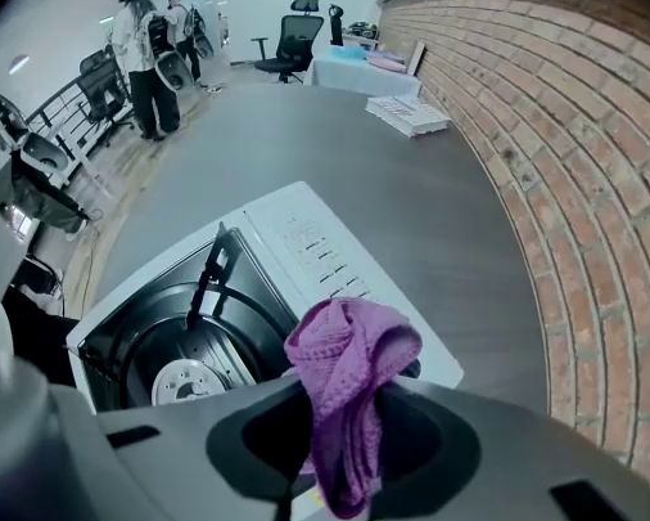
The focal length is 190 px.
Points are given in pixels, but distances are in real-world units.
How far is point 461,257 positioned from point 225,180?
433 mm

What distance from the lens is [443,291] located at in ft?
0.847

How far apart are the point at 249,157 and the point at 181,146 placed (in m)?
0.195

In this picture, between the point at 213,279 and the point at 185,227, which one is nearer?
the point at 213,279

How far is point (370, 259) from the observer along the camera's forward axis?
177 millimetres

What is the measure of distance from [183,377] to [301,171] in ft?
1.113

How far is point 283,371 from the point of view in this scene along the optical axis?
0.125 metres

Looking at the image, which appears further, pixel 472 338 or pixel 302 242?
pixel 472 338

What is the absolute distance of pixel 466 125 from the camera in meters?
0.518

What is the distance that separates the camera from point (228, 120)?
420 mm

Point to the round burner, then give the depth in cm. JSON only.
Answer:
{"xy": [179, 377], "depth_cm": 11.5}

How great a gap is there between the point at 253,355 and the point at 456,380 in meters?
0.170

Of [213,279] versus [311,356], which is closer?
[311,356]

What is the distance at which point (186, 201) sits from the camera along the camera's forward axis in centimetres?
29.3

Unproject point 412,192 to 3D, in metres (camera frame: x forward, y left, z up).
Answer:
(0.348, -0.168, 0.136)

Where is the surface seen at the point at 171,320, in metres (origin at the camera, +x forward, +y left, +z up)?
(0.128, 0.122, -0.044)

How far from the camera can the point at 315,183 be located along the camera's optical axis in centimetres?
32.9

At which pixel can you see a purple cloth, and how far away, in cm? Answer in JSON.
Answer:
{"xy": [347, 372], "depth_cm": 7.3}

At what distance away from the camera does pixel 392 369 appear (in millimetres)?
80

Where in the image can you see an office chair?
[299,31]
